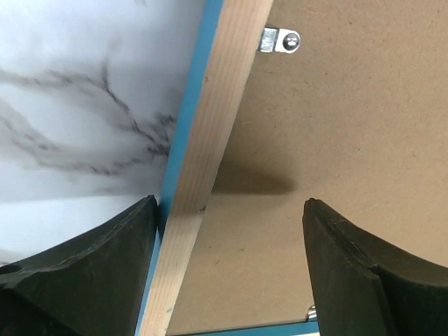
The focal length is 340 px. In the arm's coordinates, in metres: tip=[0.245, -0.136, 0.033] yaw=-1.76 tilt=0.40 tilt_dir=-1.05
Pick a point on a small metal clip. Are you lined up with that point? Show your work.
Small metal clip: pixel (282, 40)
Spot straight below the gripper: (226, 189)
Error right in the image ≈ 0.024 m
Error up in the image ≈ 0.066 m
Image right, in the arm's axes = (cos(yaw), sin(yaw)) = (cos(-1.76), sin(-1.76)) = (-0.188, -0.982)
Image up, in the arm's axes = (-sin(yaw), cos(yaw)) = (0.982, -0.188)
Move = error right * image right + error up * image up = 0.024 * (-0.188, -0.982) + 0.066 * (0.982, -0.188) = (0.060, -0.036) m
Goal = tip + move = (0.245, -0.136) + (0.060, -0.036) = (0.305, -0.172) m
Distance to move = sqrt(0.060^2 + (-0.036)^2) = 0.070 m
Lined up (within 0.02 m)? 0.070 >= 0.02, so no
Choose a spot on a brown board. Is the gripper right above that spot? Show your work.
Brown board: pixel (392, 121)
Spot straight below the gripper: (226, 189)
Error right in the image ≈ 0.083 m
Error up in the image ≈ 0.022 m
Image right, in the arm's axes = (cos(yaw), sin(yaw)) = (cos(-1.76), sin(-1.76)) = (-0.188, -0.982)
Image up, in the arm's axes = (-sin(yaw), cos(yaw)) = (0.982, -0.188)
Move = error right * image right + error up * image up = 0.083 * (-0.188, -0.982) + 0.022 * (0.982, -0.188) = (0.006, -0.086) m
Goal = tip + move = (0.245, -0.136) + (0.006, -0.086) = (0.251, -0.222) m
Distance to move = sqrt(0.006^2 + (-0.086)^2) = 0.086 m
Lined up (within 0.02 m)? 0.086 >= 0.02, so no
